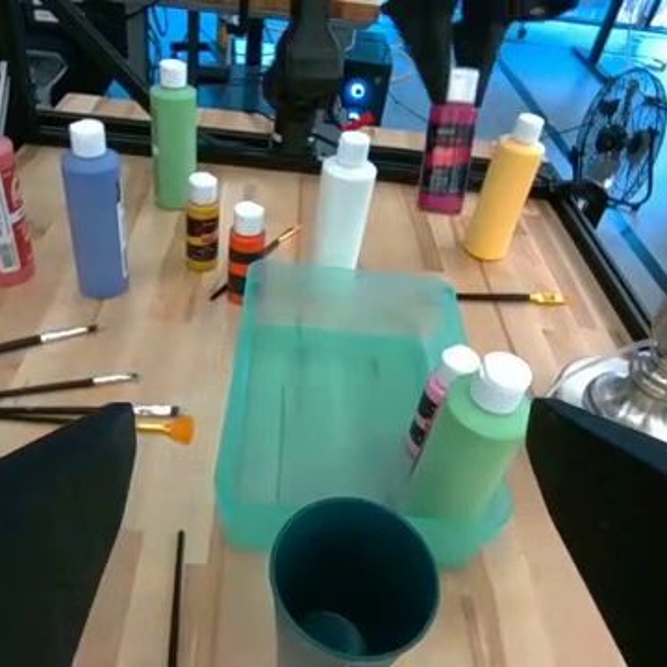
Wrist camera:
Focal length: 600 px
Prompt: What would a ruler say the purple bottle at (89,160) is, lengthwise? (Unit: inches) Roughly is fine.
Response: Around 6 in, longest side.

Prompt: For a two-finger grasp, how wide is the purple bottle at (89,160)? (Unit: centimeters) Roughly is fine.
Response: That'd be about 4 cm.

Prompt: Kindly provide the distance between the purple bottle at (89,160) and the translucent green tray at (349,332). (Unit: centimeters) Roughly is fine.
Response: 28 cm or so.

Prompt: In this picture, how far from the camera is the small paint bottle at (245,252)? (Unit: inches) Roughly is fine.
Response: Close to 22 in.

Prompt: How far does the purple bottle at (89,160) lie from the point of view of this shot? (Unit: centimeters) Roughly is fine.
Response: It's roughly 49 cm from the lens.

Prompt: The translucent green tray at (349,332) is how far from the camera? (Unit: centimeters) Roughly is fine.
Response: Depth: 58 cm.

